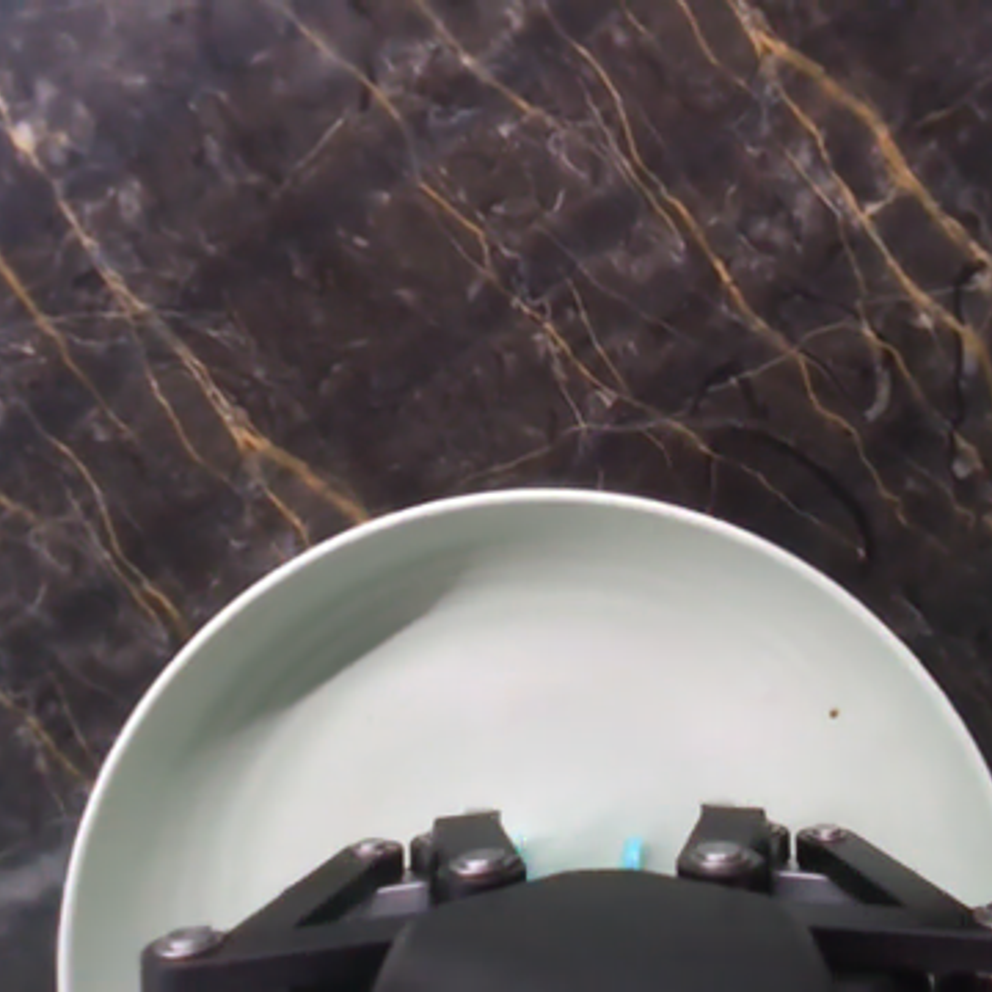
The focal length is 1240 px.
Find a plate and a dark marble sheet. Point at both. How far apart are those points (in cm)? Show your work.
Plate: at (555, 657), depth ≈ 27.7 cm
Dark marble sheet: at (219, 274), depth ≈ 27.9 cm
Offset in the image plane ≈ 11.4 cm
Depth offset = 27.9 - 27.7 = 0.2 cm
Distance = √(offset in the image plane² + depth offset²) = √(11.4² + 0.2²) = 11.4 cm
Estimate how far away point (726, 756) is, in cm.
27.8
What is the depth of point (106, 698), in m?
0.281
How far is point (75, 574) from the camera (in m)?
0.281
